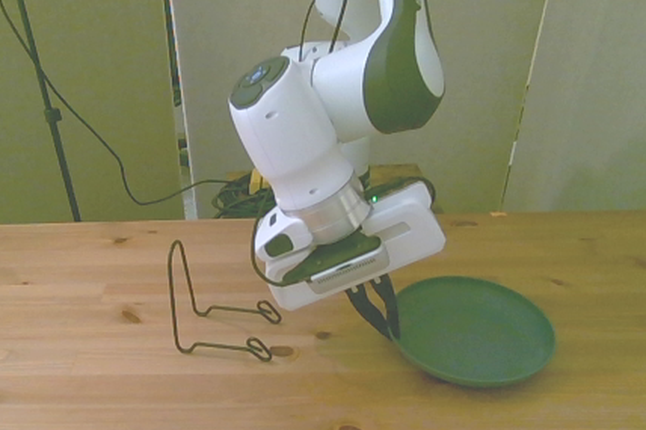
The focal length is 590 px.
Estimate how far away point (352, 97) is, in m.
0.58
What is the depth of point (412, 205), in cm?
60.8
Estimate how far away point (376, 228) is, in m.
0.62
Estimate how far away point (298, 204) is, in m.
0.59
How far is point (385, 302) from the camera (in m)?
0.68
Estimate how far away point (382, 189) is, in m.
0.61
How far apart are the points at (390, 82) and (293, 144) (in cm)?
10.5
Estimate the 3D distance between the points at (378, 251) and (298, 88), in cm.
19.7
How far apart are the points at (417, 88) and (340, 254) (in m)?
0.19
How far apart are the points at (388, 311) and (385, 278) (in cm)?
4.7
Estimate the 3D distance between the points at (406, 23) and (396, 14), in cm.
1.9
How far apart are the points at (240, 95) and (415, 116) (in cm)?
16.9
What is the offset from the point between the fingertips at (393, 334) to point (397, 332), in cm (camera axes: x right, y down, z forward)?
0.2, -0.4, -1.5
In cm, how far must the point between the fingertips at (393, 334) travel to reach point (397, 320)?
3.1
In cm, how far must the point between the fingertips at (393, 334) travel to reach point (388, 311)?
4.5
